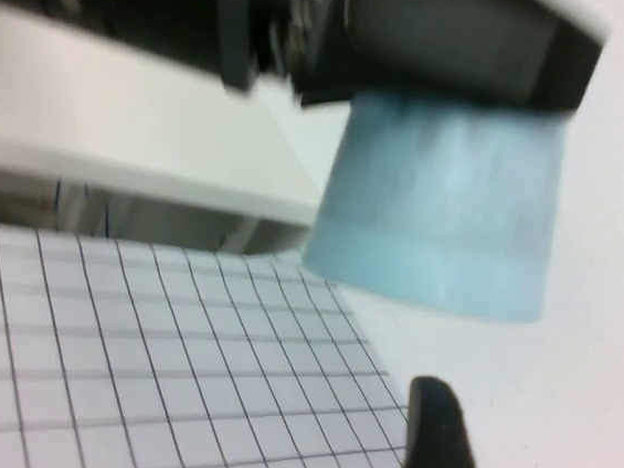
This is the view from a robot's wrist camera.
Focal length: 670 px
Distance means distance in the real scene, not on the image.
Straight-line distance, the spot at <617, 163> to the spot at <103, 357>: 436 mm.
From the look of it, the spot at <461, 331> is 604 mm from the camera.
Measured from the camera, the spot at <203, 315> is 663 mm away.
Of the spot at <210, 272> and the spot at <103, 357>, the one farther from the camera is the spot at <210, 272>.
